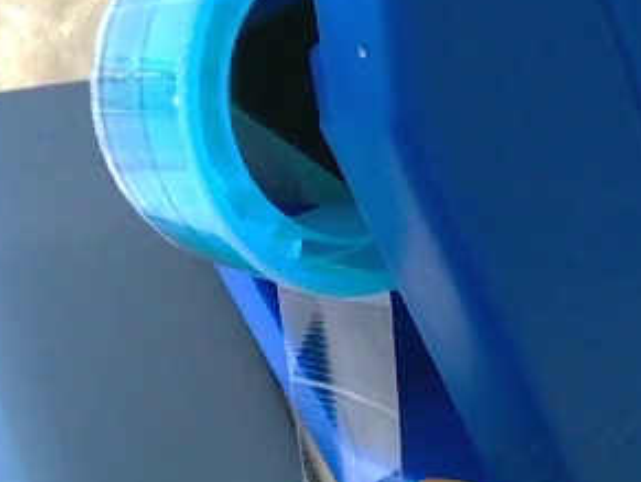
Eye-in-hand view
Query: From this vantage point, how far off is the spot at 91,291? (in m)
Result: About 0.224 m.
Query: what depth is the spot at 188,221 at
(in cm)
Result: About 7.6 cm.
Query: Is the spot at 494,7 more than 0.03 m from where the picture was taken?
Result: Yep.
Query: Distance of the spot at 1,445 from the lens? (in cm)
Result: About 21.0 cm.
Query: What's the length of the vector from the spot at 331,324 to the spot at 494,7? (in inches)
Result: About 1.5 in.
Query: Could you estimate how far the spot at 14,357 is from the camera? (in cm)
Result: About 21.4 cm.
